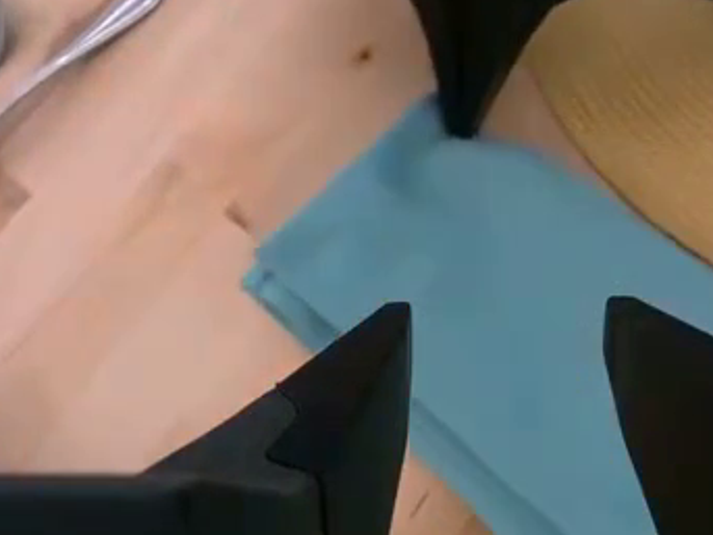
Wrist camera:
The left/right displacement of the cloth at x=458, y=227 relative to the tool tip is 0.006 meters left.
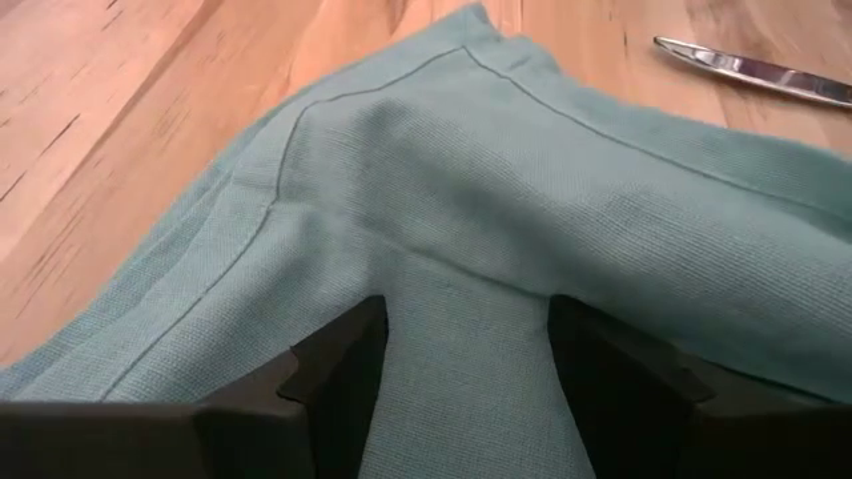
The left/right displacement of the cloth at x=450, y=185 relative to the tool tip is 0.004 meters left.
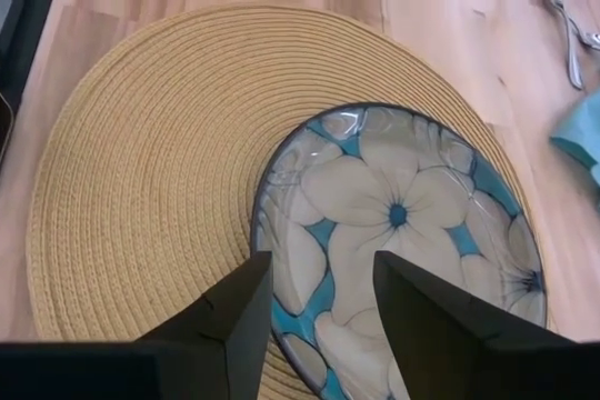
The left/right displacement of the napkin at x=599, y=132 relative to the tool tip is 0.309 meters right.
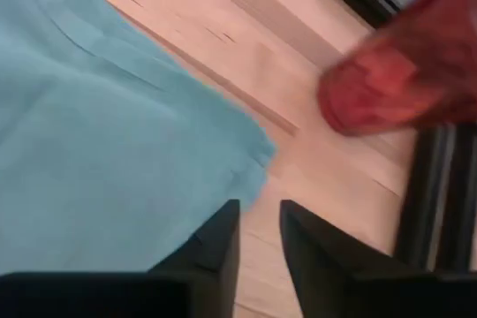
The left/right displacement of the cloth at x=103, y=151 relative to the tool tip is 0.083 meters left.
